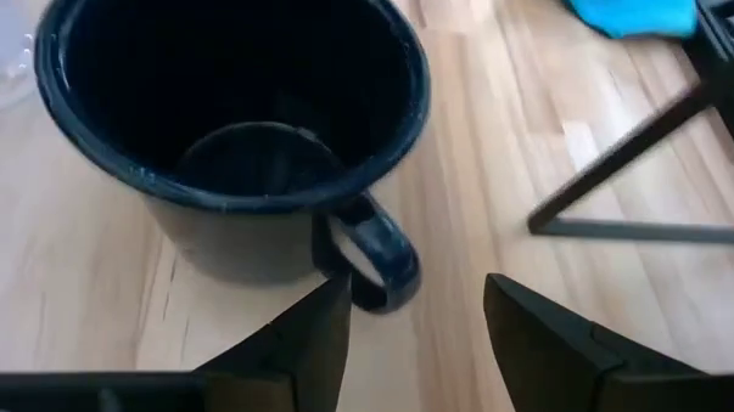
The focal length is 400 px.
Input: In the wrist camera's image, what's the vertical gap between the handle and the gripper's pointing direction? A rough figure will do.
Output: Up: 12 mm
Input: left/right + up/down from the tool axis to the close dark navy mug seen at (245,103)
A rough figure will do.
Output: Left: 78 mm and up: 42 mm
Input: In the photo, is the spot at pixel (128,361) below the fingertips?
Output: Yes
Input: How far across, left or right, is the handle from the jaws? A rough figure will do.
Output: Left: 14 mm
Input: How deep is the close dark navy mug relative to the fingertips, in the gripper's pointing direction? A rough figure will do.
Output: Approximately 98 mm
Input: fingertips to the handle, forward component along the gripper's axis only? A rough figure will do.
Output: Approximately 11 mm
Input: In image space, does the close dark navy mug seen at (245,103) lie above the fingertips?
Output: Yes
